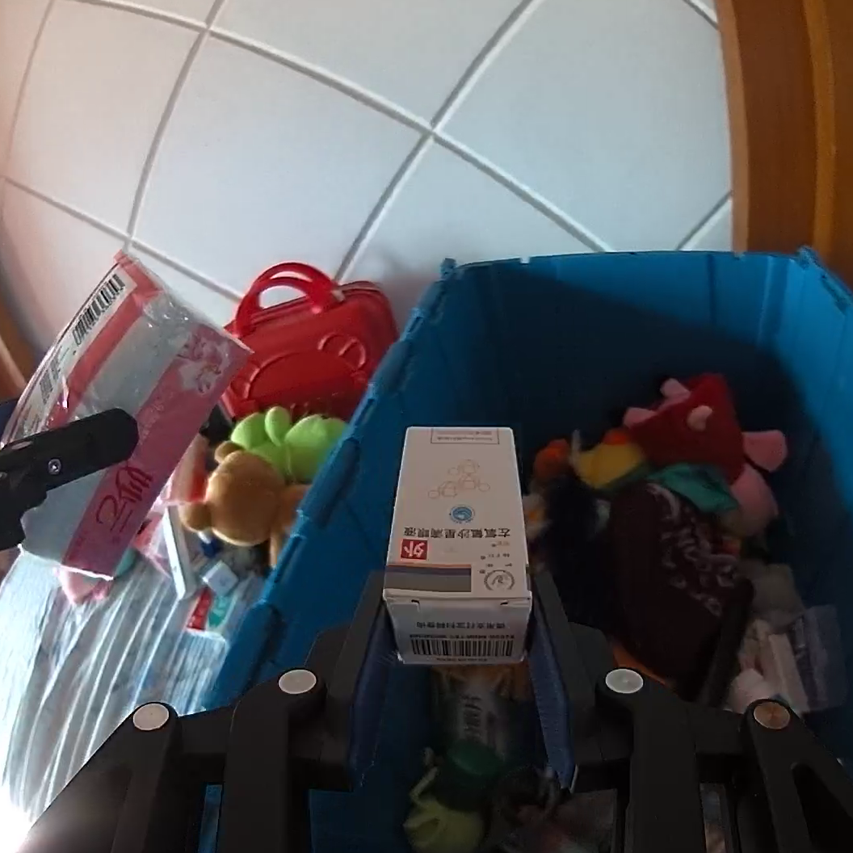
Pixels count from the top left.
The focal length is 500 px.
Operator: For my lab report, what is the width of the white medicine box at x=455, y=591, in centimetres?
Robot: 3 cm
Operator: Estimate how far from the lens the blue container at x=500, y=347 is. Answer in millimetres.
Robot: 580 mm
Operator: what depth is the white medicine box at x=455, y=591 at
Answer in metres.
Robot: 0.10 m
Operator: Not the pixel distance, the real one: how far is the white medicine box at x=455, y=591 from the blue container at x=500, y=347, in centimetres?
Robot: 50 cm
